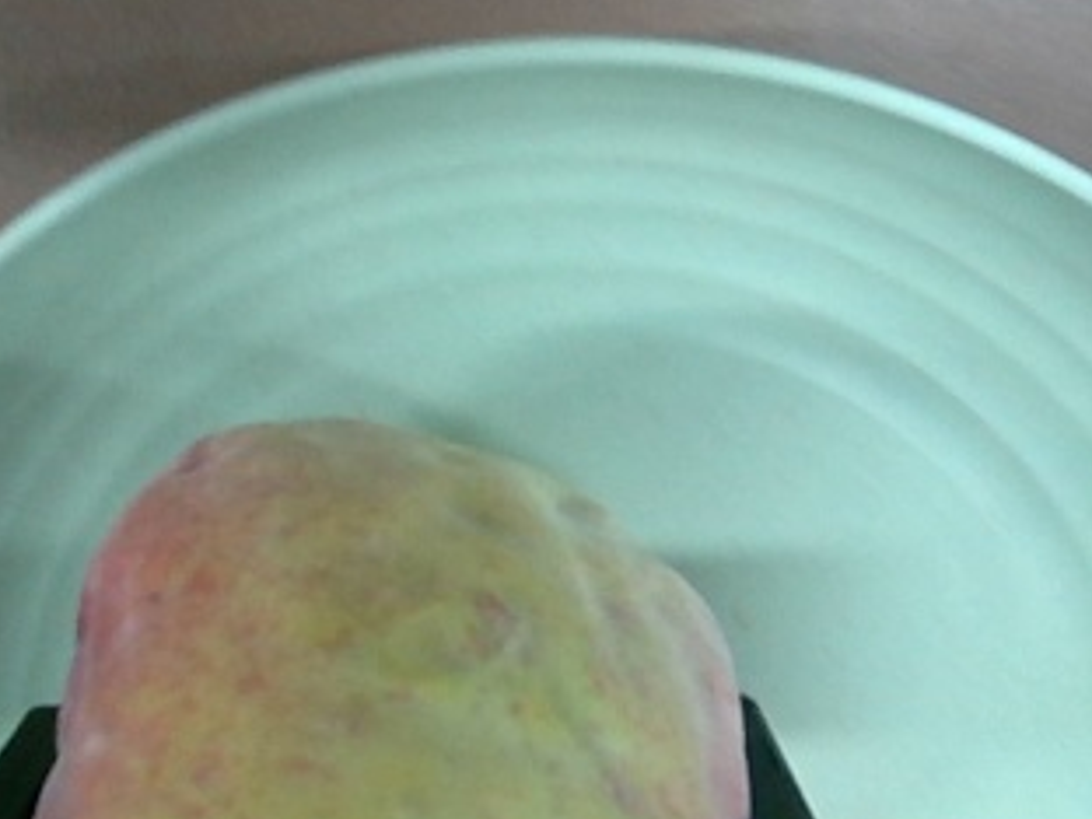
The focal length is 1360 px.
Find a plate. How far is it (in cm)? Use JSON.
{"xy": [1072, 572], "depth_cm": 18.0}
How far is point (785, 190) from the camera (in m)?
0.168
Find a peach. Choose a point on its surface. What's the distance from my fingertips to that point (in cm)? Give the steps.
Where the fingertips would meet: at (395, 754), depth: about 16.4 cm
Peach: at (393, 817), depth: about 10.1 cm
Ahead = object depth - fingertip depth = 10.1 - 16.4 = -6.3 cm
Right of the fingertips: about 0.4 cm
Down from the fingertips: about -1.8 cm
Distance = sqrt(ahead^2 + right^2 + down^2) = sqrt((-6.3)^2 + 0.4^2 + (-1.8)^2) = 6.6 cm
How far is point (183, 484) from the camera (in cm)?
13.2
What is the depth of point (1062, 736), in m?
0.186
